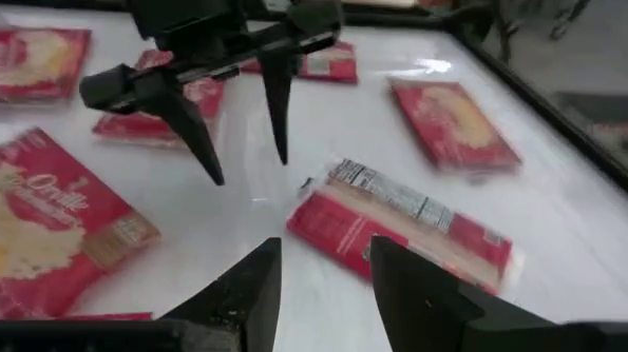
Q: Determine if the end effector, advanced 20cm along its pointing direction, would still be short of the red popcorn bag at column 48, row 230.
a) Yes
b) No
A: b
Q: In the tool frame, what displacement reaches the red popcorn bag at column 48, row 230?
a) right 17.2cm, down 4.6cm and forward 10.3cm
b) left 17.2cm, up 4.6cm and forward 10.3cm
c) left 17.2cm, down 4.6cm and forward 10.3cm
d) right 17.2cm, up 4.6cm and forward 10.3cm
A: c
